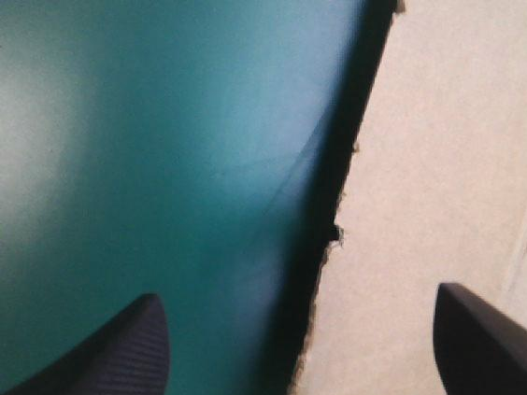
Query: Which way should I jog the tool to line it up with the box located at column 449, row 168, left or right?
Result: right
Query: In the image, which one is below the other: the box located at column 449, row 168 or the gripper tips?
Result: the gripper tips
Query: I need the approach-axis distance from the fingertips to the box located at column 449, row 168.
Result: 8.6 cm
